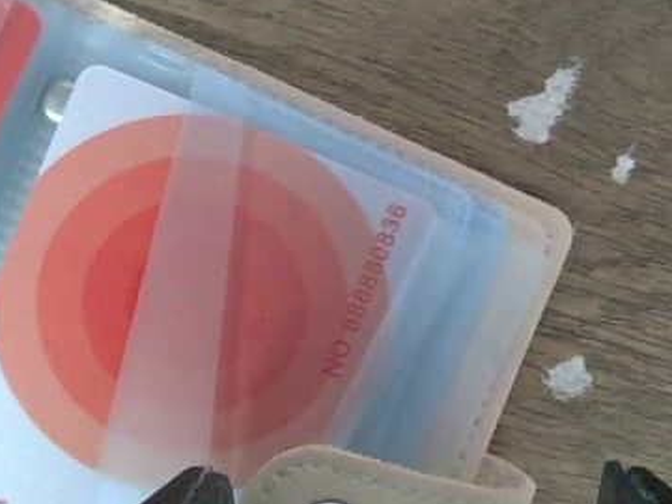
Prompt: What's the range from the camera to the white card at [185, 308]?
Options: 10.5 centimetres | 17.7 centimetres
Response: 10.5 centimetres

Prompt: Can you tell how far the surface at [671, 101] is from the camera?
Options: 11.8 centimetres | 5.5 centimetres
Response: 11.8 centimetres

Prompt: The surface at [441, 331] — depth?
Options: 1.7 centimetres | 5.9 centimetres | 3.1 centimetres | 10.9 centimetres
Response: 10.9 centimetres

